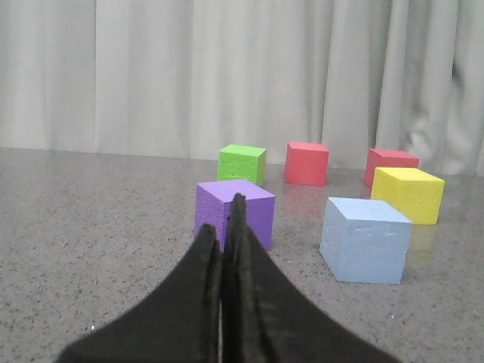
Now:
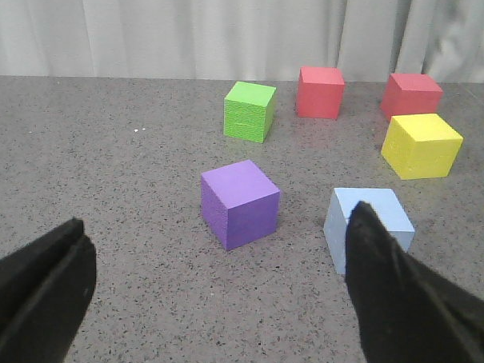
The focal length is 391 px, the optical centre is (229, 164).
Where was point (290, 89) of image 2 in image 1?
[277, 168]
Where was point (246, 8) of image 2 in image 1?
[238, 96]
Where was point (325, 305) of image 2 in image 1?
[327, 302]
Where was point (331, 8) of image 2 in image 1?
[312, 100]
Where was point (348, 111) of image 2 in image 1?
[334, 183]
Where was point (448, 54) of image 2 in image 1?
[419, 146]
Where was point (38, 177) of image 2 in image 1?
[28, 205]
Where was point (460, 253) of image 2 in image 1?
[462, 272]
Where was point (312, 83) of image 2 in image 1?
[299, 149]
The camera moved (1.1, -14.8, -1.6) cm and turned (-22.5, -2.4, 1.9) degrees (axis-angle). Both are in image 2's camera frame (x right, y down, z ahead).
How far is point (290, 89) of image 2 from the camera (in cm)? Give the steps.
Match in image 1: (277, 168)
Lens distortion: small
Corrected for the turn = (277, 168) rotated by (22.5, 2.4, -1.9) degrees = (296, 4)
Disparity in y = 4 - 89 = -85 px
Pixels from centre = 4 - 164 = -160 px
Depth = (focal length * move down - pixels from centre * move ahead) / disparity = (391 * (-14.8) - (-160) * (-1.6)) / (-85) = (-5786.8 - 256) / (-85) = -6042.8 / (-85) = 71.1 cm
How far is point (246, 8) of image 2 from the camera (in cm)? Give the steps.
Match in image 1: (238, 96)
Lens distortion: small
Corrected for the turn = (238, 96) rotated by (22.5, 2.4, -1.9) degrees = (252, -85)
Disparity in y = -85 - 8 = -93 px
Pixels from centre = -85 - 164 = -249 px
Depth = (focal length * move down - pixels from centre * move ahead) / disparity = (391 * (-14.8) - (-249) * (-1.6)) / (-93) = (-5786.8 - 398.4) / (-93) = -6185.2 / (-93) = 66.5 cm
